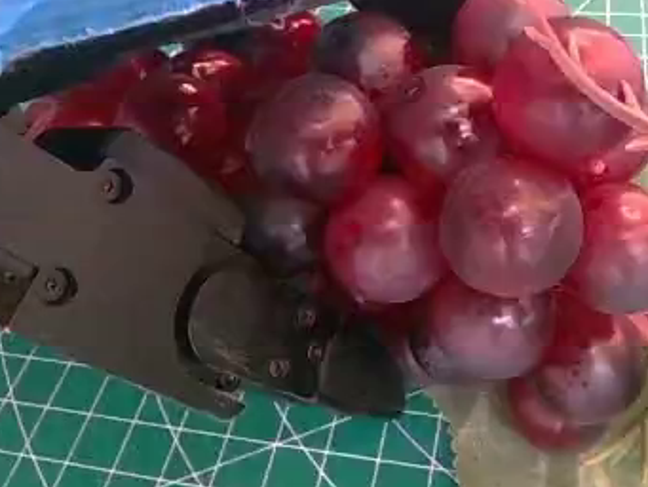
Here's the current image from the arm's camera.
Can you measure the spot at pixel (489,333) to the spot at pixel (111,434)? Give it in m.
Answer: The 3D distance between the spot at pixel (489,333) and the spot at pixel (111,434) comes to 0.082 m.
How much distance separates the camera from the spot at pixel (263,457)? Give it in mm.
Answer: Relative to the camera, the spot at pixel (263,457) sits at a depth of 138 mm.
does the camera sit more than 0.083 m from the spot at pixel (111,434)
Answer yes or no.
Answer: Yes.
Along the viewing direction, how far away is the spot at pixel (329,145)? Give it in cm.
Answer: The estimated depth of the spot at pixel (329,145) from the camera is 9.9 cm.
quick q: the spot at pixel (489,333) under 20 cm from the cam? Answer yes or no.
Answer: Yes.
